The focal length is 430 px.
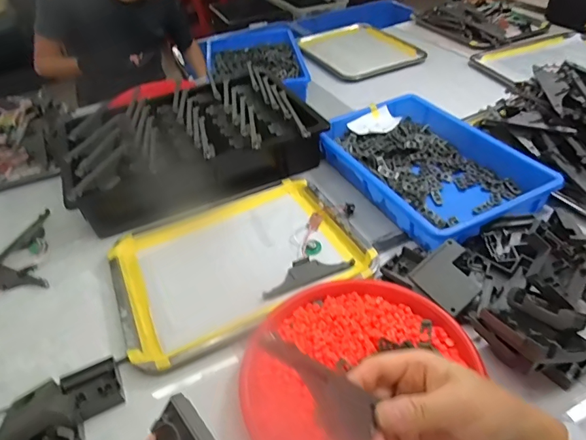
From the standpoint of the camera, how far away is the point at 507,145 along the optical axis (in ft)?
2.40

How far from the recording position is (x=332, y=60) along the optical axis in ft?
4.35

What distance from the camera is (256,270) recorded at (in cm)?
63.1

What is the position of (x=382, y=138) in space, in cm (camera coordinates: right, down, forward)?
(17.1, -15.6, 81.7)

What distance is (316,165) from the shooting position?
0.82m

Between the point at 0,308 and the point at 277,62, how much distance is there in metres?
0.88

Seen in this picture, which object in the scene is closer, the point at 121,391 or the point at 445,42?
the point at 121,391

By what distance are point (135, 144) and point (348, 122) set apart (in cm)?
41.0

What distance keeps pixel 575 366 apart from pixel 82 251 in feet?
2.29

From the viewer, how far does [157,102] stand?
2.933 feet

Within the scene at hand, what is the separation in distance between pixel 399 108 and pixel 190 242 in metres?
0.53

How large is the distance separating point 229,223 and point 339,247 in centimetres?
19.3

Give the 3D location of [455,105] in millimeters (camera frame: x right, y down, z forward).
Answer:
(452, -319, 1187)

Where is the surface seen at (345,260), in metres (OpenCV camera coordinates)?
(0.078, 0.060, 0.631)

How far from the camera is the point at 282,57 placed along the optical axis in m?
1.17

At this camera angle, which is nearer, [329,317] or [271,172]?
[329,317]

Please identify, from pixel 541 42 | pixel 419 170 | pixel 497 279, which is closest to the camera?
pixel 497 279

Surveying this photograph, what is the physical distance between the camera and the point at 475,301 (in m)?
0.54

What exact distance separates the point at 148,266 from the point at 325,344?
1.002 ft

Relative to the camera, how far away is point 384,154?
0.79 meters

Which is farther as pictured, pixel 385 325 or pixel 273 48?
pixel 273 48

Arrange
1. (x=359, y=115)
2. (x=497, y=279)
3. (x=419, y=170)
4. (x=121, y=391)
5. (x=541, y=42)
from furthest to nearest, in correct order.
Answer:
(x=541, y=42)
(x=359, y=115)
(x=419, y=170)
(x=497, y=279)
(x=121, y=391)

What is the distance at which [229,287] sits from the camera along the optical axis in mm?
607
